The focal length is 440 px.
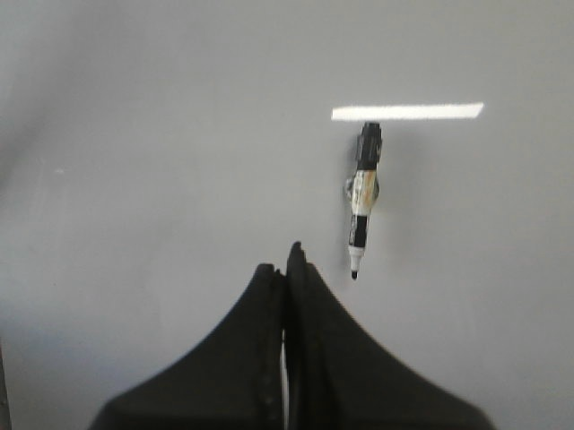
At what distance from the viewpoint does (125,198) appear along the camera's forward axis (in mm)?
401

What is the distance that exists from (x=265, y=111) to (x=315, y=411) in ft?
1.10

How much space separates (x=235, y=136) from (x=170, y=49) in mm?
92

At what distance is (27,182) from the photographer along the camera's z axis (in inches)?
15.82

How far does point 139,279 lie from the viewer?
0.41 metres

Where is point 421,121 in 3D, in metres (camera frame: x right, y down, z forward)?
(0.116, -0.064, 0.384)

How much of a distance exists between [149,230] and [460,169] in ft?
0.93

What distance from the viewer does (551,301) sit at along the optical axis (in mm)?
399

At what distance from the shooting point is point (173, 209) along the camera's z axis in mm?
401

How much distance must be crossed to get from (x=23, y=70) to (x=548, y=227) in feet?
1.58

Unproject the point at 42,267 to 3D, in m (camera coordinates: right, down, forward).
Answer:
(-0.228, 0.067, 0.412)

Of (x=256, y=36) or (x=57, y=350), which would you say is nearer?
(x=256, y=36)

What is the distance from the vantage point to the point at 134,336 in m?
0.42

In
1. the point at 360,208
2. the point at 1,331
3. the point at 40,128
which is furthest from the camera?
the point at 1,331

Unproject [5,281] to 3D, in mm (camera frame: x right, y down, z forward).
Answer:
(-264, 81, 416)

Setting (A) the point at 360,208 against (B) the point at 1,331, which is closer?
(A) the point at 360,208

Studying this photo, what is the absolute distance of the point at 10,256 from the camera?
0.41 metres

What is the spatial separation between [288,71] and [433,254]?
209mm

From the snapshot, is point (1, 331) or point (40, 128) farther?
point (1, 331)

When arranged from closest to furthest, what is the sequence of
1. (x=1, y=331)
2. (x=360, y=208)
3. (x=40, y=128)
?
(x=360, y=208), (x=40, y=128), (x=1, y=331)

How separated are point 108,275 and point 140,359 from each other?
3.44 inches

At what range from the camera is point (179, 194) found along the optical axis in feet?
1.31

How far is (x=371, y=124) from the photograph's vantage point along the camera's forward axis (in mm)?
362
